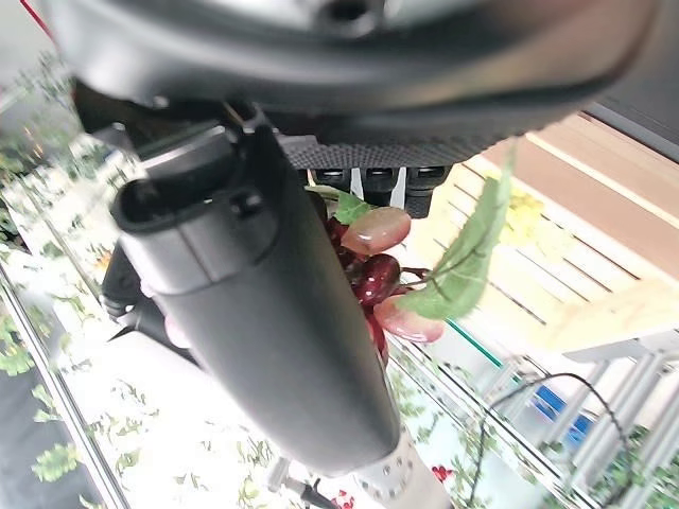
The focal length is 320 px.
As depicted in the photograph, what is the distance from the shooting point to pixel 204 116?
0.180 feet

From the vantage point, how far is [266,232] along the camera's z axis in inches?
2.39

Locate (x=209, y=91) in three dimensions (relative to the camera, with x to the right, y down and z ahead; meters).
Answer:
(-0.021, -0.028, 0.053)

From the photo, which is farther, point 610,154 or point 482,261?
point 610,154

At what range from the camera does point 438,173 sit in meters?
0.12

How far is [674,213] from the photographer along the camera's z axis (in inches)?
13.34

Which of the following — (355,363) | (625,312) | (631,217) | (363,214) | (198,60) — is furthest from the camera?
(625,312)

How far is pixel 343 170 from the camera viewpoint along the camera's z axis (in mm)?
149

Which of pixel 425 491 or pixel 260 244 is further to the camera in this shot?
pixel 425 491

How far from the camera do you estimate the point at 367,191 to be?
163 millimetres

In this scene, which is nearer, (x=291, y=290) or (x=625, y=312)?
(x=291, y=290)

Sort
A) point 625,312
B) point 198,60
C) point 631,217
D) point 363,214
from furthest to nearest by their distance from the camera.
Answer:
1. point 625,312
2. point 631,217
3. point 363,214
4. point 198,60

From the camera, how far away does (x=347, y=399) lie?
83 millimetres

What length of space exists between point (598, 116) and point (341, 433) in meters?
0.48

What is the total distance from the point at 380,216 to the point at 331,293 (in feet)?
0.28

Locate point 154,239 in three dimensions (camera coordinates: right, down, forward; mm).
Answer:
(-32, -4, 55)

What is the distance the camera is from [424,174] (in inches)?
4.81

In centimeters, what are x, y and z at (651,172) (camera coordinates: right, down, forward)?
(35.0, -10.3, 35.5)

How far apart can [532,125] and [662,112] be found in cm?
46.1

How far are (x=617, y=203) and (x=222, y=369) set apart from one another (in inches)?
17.57

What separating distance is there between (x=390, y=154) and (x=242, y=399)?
0.232ft

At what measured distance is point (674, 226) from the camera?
1.099 feet
